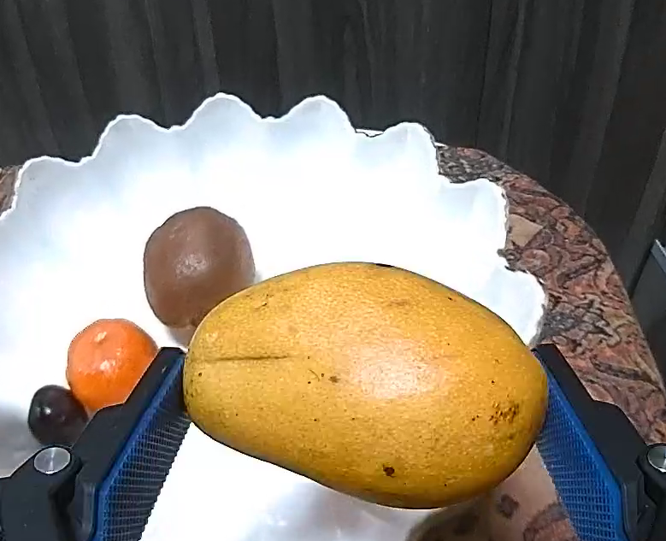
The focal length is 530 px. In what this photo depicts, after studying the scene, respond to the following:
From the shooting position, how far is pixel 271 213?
11.92 inches

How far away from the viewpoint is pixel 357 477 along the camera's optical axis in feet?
0.296

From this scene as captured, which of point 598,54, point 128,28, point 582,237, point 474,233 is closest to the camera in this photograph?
point 474,233

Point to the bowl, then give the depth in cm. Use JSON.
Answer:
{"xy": [264, 161], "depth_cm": 30.6}

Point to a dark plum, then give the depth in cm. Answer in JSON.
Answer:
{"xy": [55, 413], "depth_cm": 20.2}

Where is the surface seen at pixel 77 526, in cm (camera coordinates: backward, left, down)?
(-6.8, 3.9, 4.0)

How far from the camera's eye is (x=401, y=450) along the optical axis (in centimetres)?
8.7

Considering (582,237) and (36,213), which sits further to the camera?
(582,237)

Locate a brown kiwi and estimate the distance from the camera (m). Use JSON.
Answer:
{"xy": [197, 265], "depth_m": 0.232}

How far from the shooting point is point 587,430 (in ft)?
0.273

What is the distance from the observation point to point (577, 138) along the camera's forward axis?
1.676 ft

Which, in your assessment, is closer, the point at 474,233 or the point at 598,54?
the point at 474,233

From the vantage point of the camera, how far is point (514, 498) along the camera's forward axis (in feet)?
0.634

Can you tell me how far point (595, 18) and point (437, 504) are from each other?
0.499 metres

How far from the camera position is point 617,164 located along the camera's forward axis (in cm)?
43.5

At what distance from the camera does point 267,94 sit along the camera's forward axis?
699 mm

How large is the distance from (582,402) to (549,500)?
0.418 feet

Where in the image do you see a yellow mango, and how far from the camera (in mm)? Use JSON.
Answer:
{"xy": [367, 383], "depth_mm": 91}

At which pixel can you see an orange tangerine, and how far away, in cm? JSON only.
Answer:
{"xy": [110, 361], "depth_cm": 20.8}

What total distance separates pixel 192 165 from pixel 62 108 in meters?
0.531

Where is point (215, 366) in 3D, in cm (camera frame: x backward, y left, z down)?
(-10.4, 2.3, 2.0)

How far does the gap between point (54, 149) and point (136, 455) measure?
0.805 metres
